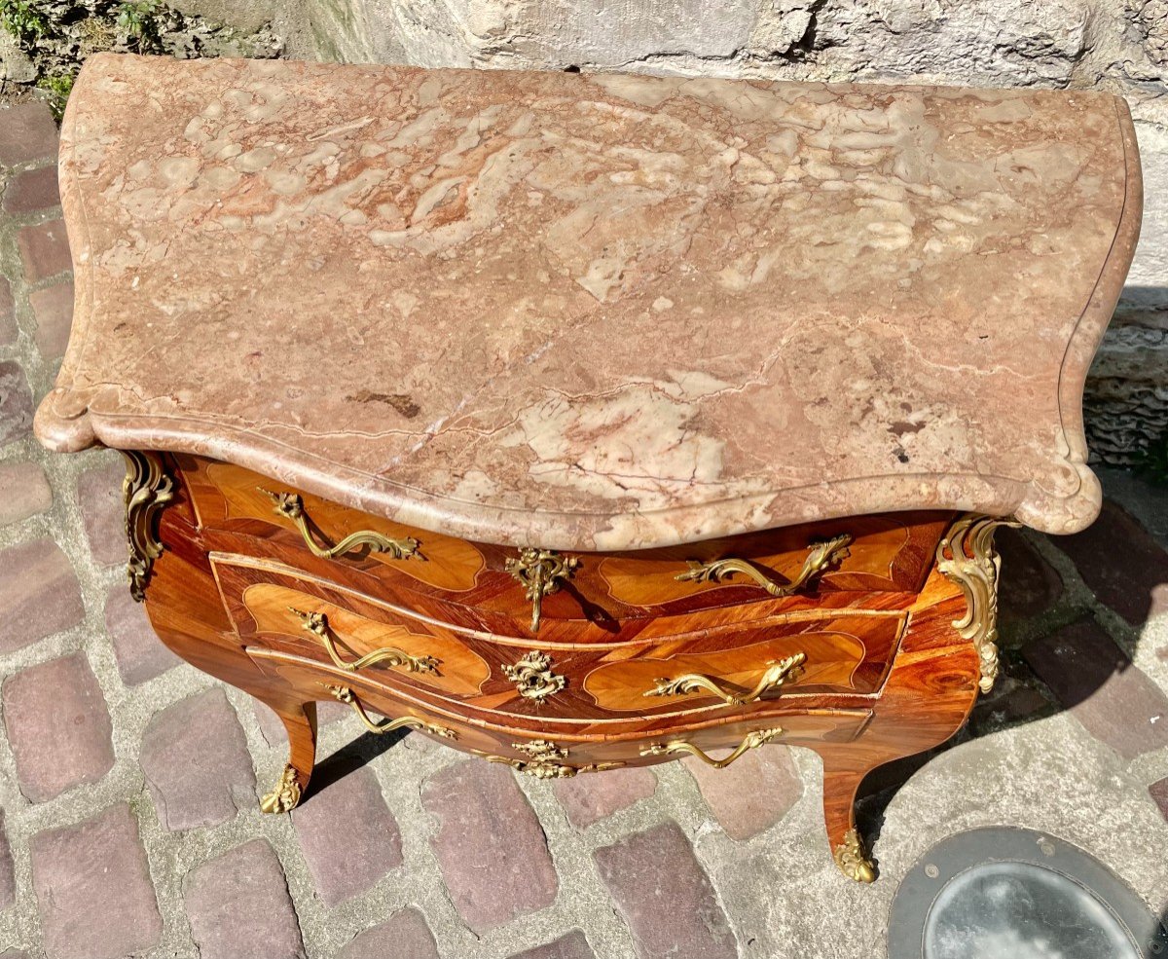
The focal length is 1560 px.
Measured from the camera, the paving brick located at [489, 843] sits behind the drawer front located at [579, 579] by 0.6 m.
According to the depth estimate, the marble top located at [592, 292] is 1.3 m from the camera.
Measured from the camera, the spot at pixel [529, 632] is 1.4 m away.
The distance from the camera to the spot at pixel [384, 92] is 1.5 m.
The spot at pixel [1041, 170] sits 1.4 m from the camera.
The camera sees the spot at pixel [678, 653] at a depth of 1.4 m.
